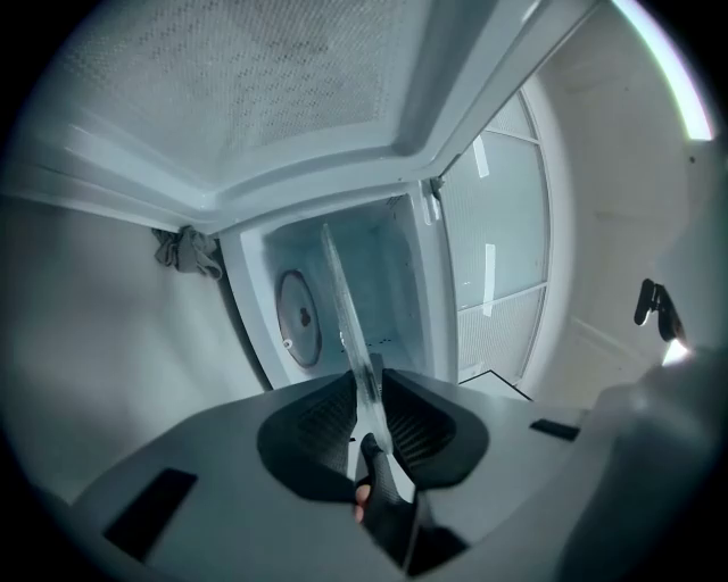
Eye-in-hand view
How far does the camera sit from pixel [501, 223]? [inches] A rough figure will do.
Pixel [501, 223] sits about 34 inches away.
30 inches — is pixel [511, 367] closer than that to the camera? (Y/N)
N
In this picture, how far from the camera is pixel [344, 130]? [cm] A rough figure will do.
Pixel [344, 130] sits about 8 centimeters away.
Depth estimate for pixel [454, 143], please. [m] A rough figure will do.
I'd estimate 0.09 meters.
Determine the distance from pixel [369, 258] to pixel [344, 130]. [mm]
roughly 321 millimeters
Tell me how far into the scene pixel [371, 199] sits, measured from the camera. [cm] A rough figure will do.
That's 16 centimeters.
